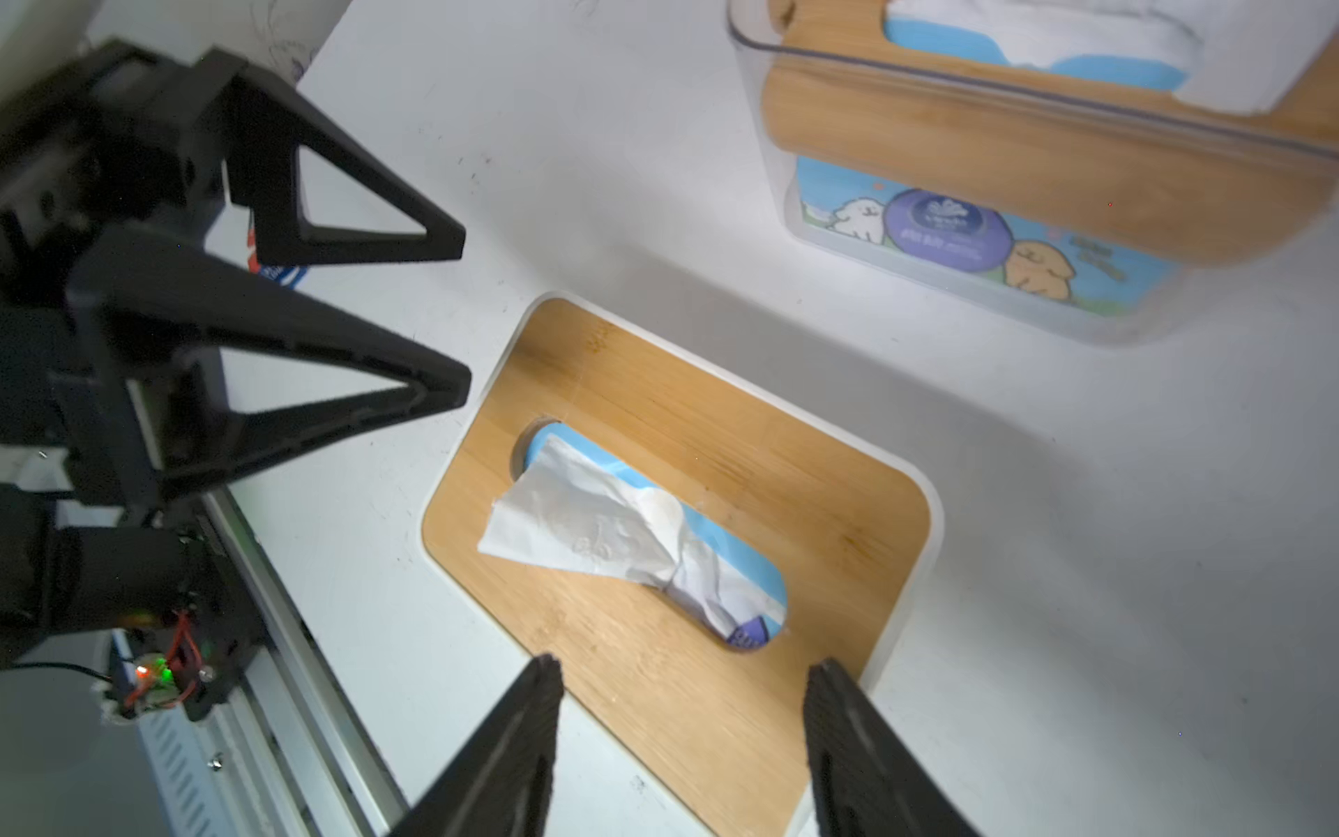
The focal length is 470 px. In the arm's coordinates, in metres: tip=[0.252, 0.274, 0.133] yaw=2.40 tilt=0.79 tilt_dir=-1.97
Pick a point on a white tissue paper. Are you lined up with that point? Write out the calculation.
White tissue paper: at (579, 530)
Spot straight below the gripper: (734, 638)
Gap right in the image ≈ -0.050 m
Gap up in the image ≈ 0.031 m
Image right, in the arm's axes = (cos(yaw), sin(yaw)) = (cos(2.40), sin(2.40)) = (-0.737, 0.675)
Image up, in the arm's axes = (-sin(yaw), cos(yaw)) = (-0.675, -0.737)
Move = gap right · image right + gap up · image up = -0.050 · (-0.737, 0.675) + 0.031 · (-0.675, -0.737) = (0.016, -0.057) m
New position = tip + move = (0.252, 0.274) + (0.016, -0.057) = (0.268, 0.217) m
Distance to move = √(0.016² + (-0.057)²) = 0.059 m
Lined up (within 0.02 m)? 0.059 ≥ 0.02, so no
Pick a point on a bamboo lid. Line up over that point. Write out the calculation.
Bamboo lid: at (797, 464)
Spot straight below the gripper: (734, 638)
Gap right in the image ≈ 0.023 m
Gap up in the image ≈ 0.051 m
Image right, in the arm's axes = (cos(yaw), sin(yaw)) = (cos(2.40), sin(2.40)) = (-0.737, 0.675)
Image up, in the arm's axes = (-sin(yaw), cos(yaw)) = (-0.675, -0.737)
Move = gap right · image right + gap up · image up = 0.023 · (-0.737, 0.675) + 0.051 · (-0.675, -0.737) = (-0.051, -0.022) m
New position = tip + move = (0.252, 0.274) + (-0.051, -0.022) = (0.201, 0.252) m
Distance to move = √((-0.051)² + (-0.022)²) = 0.056 m
Already lined up (within 0.02 m)? 0.056 ≥ 0.02, so no
